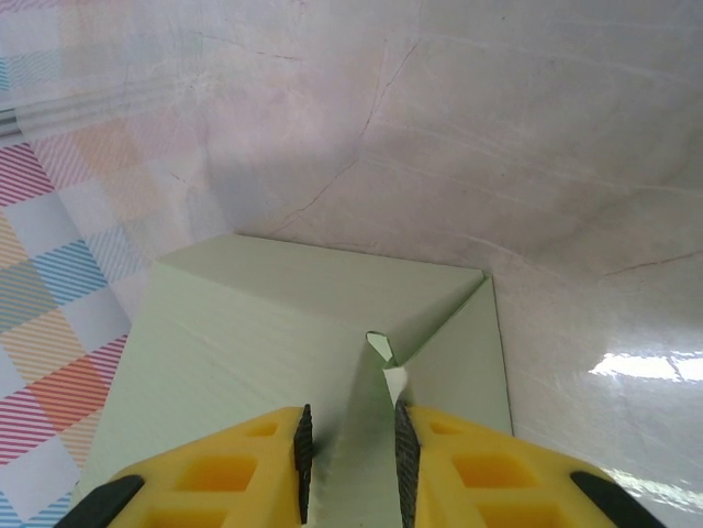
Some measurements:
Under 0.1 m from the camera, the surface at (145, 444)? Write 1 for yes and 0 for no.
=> 0
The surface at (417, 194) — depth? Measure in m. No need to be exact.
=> 0.12 m
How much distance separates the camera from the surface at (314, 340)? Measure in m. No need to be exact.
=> 0.10 m
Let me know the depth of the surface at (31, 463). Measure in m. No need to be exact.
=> 0.64 m
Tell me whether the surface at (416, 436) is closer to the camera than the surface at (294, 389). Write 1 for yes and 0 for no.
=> 1
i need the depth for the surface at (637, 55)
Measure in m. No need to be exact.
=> 0.07 m
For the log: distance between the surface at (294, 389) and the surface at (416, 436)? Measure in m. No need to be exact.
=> 0.04 m
